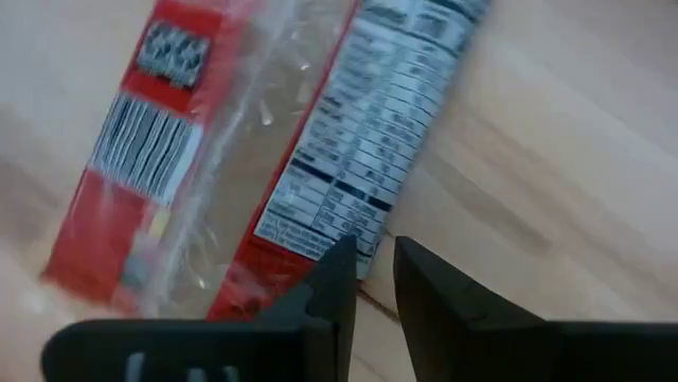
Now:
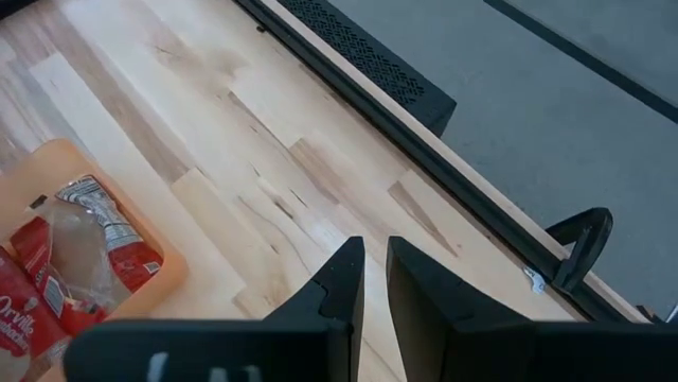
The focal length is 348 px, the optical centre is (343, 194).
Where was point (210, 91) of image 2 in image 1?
out of view
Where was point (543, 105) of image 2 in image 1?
out of view
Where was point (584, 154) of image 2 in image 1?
out of view
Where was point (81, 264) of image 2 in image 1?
out of view
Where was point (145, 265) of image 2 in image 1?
out of view
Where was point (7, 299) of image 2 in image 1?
out of view
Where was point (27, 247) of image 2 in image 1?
out of view
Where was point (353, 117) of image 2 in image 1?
out of view
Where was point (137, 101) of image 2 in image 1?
out of view
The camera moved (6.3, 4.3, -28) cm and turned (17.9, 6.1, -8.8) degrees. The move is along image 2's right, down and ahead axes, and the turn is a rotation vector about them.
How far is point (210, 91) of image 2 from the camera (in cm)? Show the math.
Same point in image 1: out of view, so can't triangulate
Estimated depth ≈ 43.8 cm
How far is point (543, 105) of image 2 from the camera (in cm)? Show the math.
Same point in image 1: out of view, so can't triangulate
Estimated depth ≈ 164.5 cm
